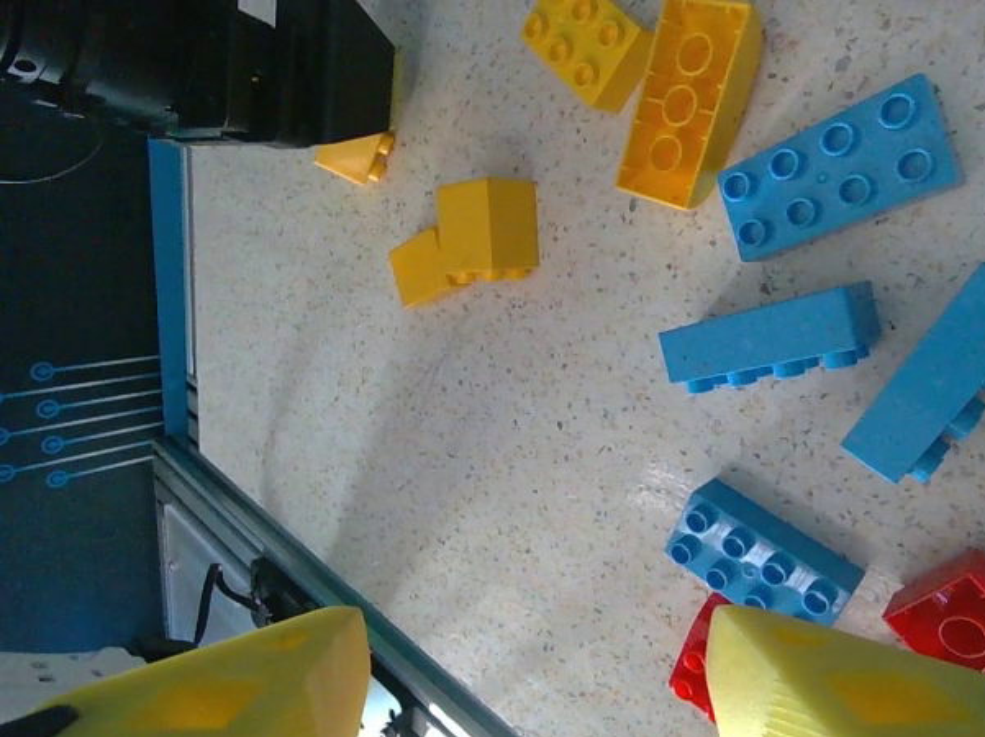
On the wrist cam picture, the yellow brick at <705, 61> is away from where the fingers aim, vertically, by eight centimetres up.
In its own frame, the gripper should go toward the blue brick at <879, 156> by ten centimetres to the right and five centimetres up.
Right now, the red lego at <962, 614> is sixteen centimetres from the gripper tips.
Centering the tool tip on the yellow brick at <705, 61> calls for a sideways translation of six centimetres to the right.
Judging by eye, the blue brick at <879, 156> is eighteen centimetres from the camera.
Moving straight along its axis, the tool tip reaches the level of the yellow brick at <705, 61> after seventeen centimetres.
